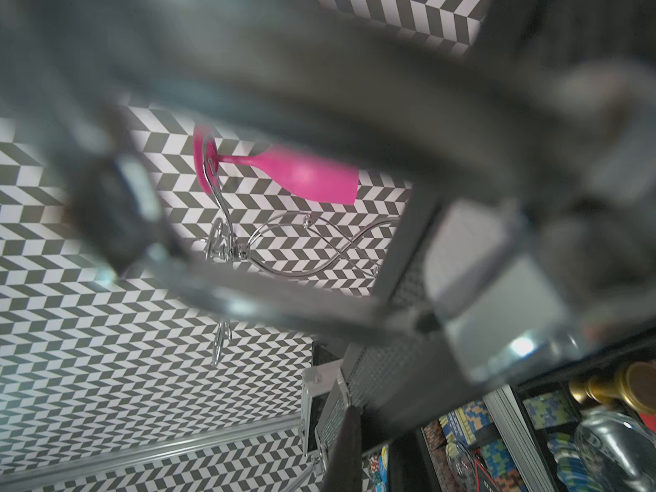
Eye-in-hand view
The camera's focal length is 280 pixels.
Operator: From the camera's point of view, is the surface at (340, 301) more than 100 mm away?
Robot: No.
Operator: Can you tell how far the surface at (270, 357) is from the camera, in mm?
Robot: 693
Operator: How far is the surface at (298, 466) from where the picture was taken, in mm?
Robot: 810
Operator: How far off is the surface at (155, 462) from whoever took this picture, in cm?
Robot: 77.6
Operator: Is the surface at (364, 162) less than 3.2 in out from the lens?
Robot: Yes.
